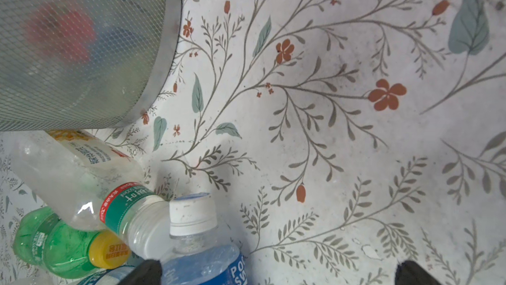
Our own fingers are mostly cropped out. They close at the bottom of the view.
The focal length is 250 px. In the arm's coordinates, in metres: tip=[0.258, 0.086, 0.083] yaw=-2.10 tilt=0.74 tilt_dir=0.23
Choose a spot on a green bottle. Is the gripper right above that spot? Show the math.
Green bottle: pixel (57, 248)
Going straight down, the gripper lands at: (337, 224)
Error right in the image ≈ -0.242 m
Error up in the image ≈ -0.041 m
Image right, in the arm's axes = (cos(yaw), sin(yaw)) = (cos(-2.10), sin(-2.10)) = (-0.505, -0.863)
Image up, in the arm's axes = (-sin(yaw), cos(yaw)) = (0.863, -0.505)
Move = error right * image right + error up * image up = -0.242 * (-0.505, -0.863) + (-0.041) * (0.863, -0.505) = (0.087, 0.230) m
Target = tip + move = (0.258, 0.086) + (0.087, 0.230) = (0.345, 0.316) m
Length of the move = sqrt(0.087^2 + 0.230^2) = 0.246 m
Lined up (within 0.02 m)? 0.246 >= 0.02, so no
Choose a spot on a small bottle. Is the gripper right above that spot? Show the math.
Small bottle: pixel (84, 178)
Going straight down, the gripper lands at: (337, 224)
Error right in the image ≈ -0.199 m
Error up in the image ≈ 0.021 m
Image right, in the arm's axes = (cos(yaw), sin(yaw)) = (cos(-2.10), sin(-2.10)) = (-0.505, -0.863)
Image up, in the arm's axes = (-sin(yaw), cos(yaw)) = (0.863, -0.505)
Move = error right * image right + error up * image up = -0.199 * (-0.505, -0.863) + 0.021 * (0.863, -0.505) = (0.119, 0.161) m
Target = tip + move = (0.258, 0.086) + (0.119, 0.161) = (0.377, 0.247) m
Length of the move = sqrt(0.119^2 + 0.161^2) = 0.200 m
Lined up (within 0.02 m)? 0.200 >= 0.02, so no
